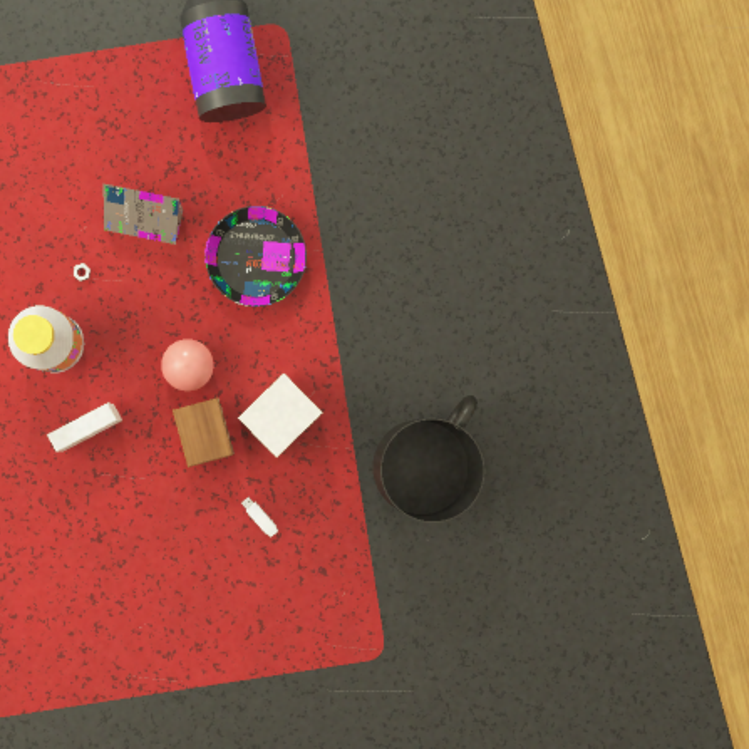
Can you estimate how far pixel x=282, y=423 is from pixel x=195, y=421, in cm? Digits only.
7
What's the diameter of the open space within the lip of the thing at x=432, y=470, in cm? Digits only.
8
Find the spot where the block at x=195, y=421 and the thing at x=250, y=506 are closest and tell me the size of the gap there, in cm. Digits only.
4
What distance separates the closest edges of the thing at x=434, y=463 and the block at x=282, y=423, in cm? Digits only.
5
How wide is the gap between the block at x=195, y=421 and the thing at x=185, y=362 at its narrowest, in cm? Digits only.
1
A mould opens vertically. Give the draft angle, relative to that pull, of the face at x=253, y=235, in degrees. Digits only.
90
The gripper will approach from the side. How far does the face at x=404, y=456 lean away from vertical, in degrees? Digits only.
90
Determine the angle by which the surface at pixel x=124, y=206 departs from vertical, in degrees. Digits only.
29
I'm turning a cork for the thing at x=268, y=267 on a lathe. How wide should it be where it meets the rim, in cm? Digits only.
8
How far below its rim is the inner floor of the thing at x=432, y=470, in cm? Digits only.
8
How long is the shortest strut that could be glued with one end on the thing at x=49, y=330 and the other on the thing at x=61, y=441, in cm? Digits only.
4
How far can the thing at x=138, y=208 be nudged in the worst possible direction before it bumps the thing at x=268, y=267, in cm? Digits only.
3
